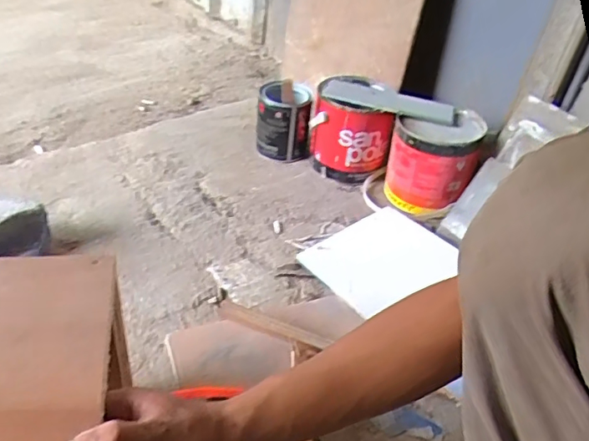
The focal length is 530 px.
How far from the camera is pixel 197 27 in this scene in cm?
190.6

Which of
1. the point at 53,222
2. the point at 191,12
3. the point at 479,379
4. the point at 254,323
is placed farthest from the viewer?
the point at 191,12

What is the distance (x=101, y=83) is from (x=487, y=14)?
0.929 m

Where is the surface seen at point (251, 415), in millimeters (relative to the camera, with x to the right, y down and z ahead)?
(-33, 152, 408)

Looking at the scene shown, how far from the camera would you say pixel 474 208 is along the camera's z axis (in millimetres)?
908

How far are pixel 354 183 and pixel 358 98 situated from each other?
0.162 m

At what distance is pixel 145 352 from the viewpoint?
68.0 cm

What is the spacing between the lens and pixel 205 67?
5.137 feet

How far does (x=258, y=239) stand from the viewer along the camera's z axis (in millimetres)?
877

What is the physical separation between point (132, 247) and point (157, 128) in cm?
38.9

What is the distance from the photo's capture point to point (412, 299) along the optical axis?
0.469 metres

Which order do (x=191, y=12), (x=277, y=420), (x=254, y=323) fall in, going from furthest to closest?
(x=191, y=12)
(x=254, y=323)
(x=277, y=420)

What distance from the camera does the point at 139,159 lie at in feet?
3.264

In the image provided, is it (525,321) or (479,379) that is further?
(479,379)

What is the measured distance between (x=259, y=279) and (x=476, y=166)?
0.443m

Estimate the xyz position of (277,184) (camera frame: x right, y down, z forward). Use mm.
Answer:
(-32, -70, 1016)

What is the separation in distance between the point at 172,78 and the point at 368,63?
1.903 ft

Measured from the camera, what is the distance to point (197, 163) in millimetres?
1036

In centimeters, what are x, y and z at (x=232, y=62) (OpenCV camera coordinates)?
(-19.4, -49.7, 165.0)

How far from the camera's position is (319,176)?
1.058 metres

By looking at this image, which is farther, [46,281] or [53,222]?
[53,222]

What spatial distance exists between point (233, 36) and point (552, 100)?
1.249m

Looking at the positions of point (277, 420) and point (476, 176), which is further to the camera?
point (476, 176)
